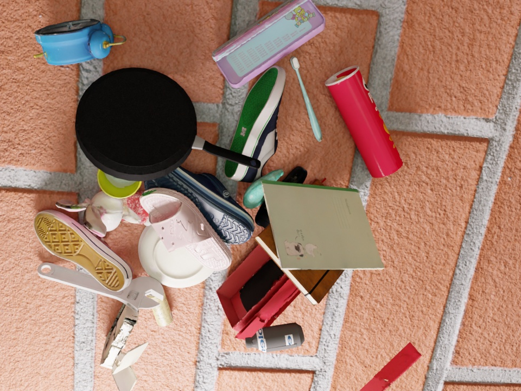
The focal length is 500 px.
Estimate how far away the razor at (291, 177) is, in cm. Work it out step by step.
Edges: (303, 168), (256, 224)
Physical size across the view ≈ 15.3 cm
Size in the image = √((303 − 256)² + (224 − 168)²) = 73 px
Depth = focal length × physical size ÷ size in the image = 500 × 15.3 ÷ 73 = 104.8 cm
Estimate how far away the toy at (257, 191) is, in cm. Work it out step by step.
Edges: (276, 169), (247, 208)
Physical size across the view ≈ 9.8 cm
Size in the image = √((276 − 247)² + (208 − 169)²) = 49 px
Depth = focal length × physical size ÷ size in the image = 500 × 9.8 ÷ 49 = 100.0 cm
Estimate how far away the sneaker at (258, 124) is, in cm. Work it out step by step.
Edges: (278, 66), (242, 181)
Physical size across the view ≈ 23.7 cm
Size in the image = √((278 − 242)² + (181 − 66)²) = 121 px
Depth = focal length × physical size ÷ size in the image = 500 × 23.7 ÷ 121 = 97.9 cm
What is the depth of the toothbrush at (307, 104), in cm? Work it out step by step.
Edges: (293, 56), (320, 141)
Physical size across the view ≈ 17.8 cm
Size in the image = √((320 − 293)² + (141 − 56)²) = 89 px
Depth = focal length × physical size ÷ size in the image = 500 × 17.8 ÷ 89 = 100.0 cm
